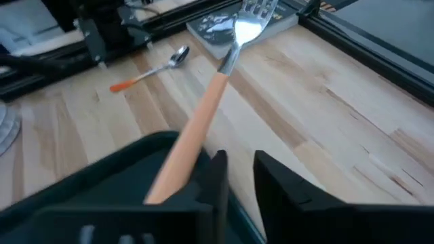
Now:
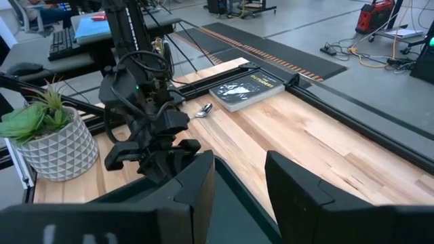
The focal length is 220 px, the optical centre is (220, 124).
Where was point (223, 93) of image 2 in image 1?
[207, 29]
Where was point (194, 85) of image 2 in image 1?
[167, 17]
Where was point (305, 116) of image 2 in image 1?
[328, 67]
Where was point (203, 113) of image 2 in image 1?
[175, 62]
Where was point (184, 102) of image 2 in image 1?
[149, 44]
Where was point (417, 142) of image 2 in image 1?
out of view
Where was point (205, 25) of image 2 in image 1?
out of view
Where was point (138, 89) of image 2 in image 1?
moved
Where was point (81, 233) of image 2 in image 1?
on the gripper
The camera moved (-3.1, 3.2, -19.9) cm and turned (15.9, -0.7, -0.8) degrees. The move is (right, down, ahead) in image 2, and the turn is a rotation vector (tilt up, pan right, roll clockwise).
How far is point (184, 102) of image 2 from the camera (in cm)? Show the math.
In image 1: (149, 44)
Lens distortion: small
With the camera's turn undone = (149, 44) rotated by (-15.9, 0.7, 0.8) degrees = (157, 108)
Disparity in x = 157 - 184 = -27 px
Pixels from centre = 157 - 220 = -63 px
Depth = (focal length * move right - pixels from centre * move ahead) / disparity = (220 * (-3.1) - (-63) * (-19.9)) / (-27) = (-682 - 1253.7) / (-27) = -1935.7 / (-27) = 71.7 cm
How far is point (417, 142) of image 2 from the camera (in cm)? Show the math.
In image 1: out of view, so can't triangulate
Depth ≈ 175.5 cm
